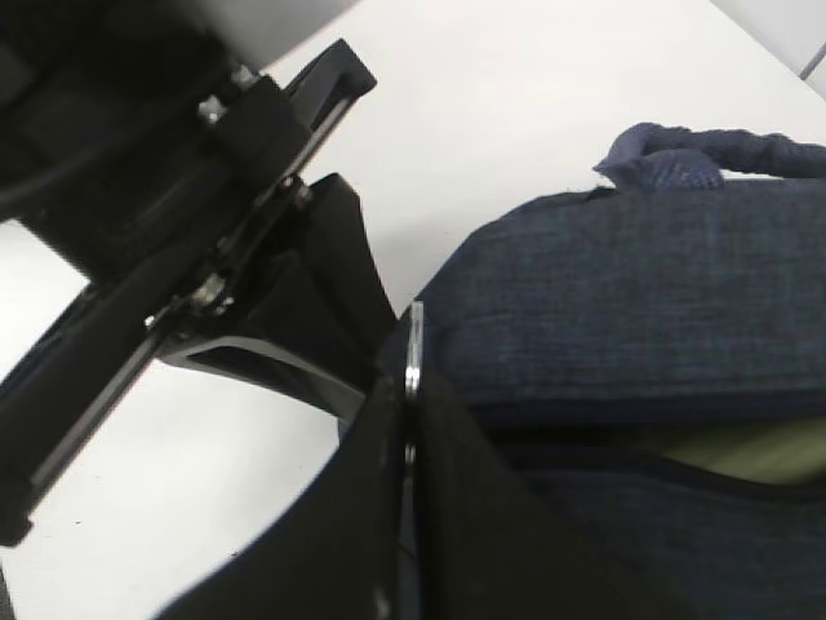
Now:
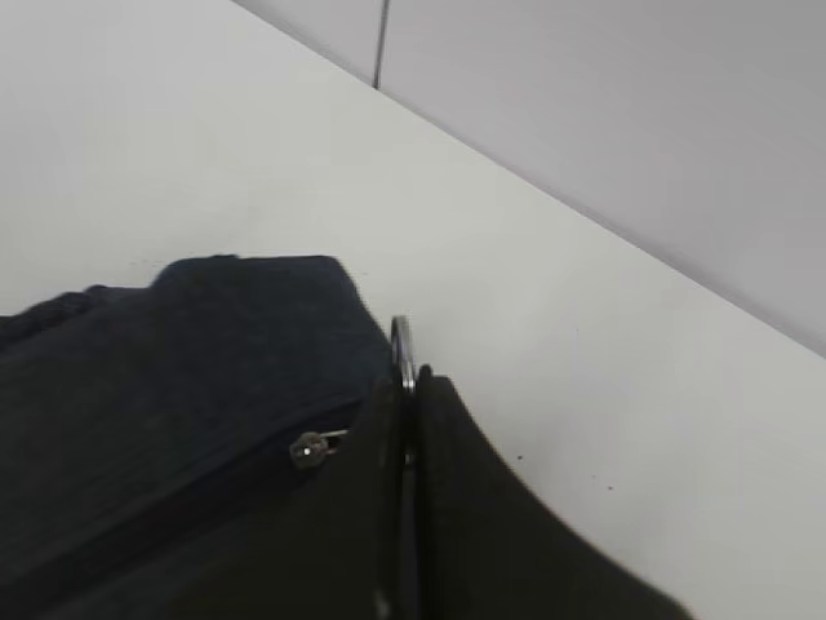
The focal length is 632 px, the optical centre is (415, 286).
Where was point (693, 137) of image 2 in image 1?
out of view
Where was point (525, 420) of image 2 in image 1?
out of view
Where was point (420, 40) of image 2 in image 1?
out of view
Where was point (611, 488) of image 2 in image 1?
out of view
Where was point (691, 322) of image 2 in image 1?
out of view
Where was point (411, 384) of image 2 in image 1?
on the gripper
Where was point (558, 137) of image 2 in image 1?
out of view
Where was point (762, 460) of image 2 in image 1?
out of view
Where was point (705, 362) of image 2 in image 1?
out of view
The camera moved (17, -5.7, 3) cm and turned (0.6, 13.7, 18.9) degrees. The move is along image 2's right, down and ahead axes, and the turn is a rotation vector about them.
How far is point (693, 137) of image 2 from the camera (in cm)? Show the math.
Match in image 1: out of view, so can't triangulate
Depth: about 40.8 cm
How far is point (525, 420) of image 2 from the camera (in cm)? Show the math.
Match in image 1: out of view, so can't triangulate
Depth: about 37.1 cm
